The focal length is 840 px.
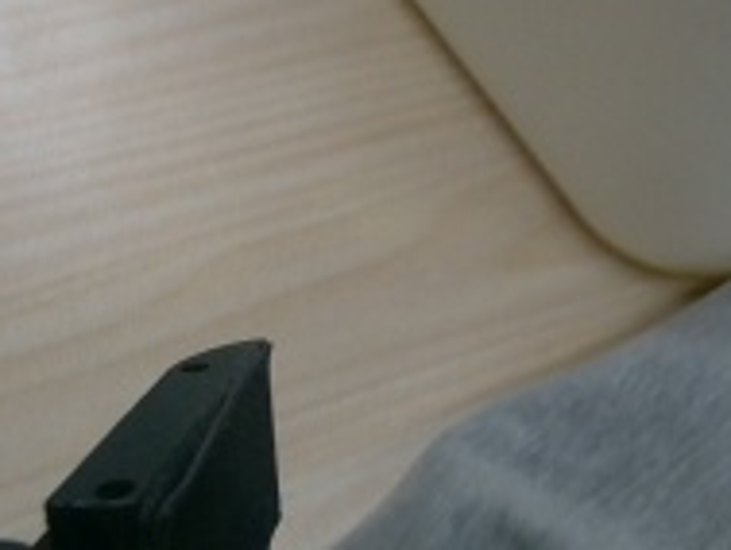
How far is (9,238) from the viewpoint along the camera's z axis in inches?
7.63

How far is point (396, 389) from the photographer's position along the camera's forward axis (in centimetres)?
17.5

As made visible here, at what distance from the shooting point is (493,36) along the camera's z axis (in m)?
0.216

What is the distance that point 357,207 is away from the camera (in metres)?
0.207

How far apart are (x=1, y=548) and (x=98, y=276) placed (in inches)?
4.89

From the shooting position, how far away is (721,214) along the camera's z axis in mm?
177

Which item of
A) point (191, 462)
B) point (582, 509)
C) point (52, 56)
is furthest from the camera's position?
point (52, 56)

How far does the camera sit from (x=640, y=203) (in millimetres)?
185

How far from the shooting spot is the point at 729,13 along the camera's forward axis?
0.470 feet

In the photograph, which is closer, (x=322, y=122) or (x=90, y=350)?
(x=90, y=350)

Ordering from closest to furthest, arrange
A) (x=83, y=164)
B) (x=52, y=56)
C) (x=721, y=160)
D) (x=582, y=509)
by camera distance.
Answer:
(x=582, y=509), (x=721, y=160), (x=83, y=164), (x=52, y=56)

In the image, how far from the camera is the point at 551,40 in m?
0.191

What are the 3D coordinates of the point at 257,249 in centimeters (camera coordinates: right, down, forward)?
(-2.4, -0.5, 19.6)

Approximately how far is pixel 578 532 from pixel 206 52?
0.167 metres

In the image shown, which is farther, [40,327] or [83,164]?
[83,164]

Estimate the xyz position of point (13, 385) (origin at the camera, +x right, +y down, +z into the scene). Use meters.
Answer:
(-0.067, 0.022, 0.170)

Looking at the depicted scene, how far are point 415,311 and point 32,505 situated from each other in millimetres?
85

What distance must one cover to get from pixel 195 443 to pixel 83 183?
0.461ft

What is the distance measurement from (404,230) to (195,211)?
49 millimetres

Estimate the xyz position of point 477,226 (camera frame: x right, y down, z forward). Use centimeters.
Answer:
(2.8, -1.2, 20.7)

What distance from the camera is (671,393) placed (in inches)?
6.11

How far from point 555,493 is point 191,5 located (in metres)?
0.179

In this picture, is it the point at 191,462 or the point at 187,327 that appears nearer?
the point at 191,462
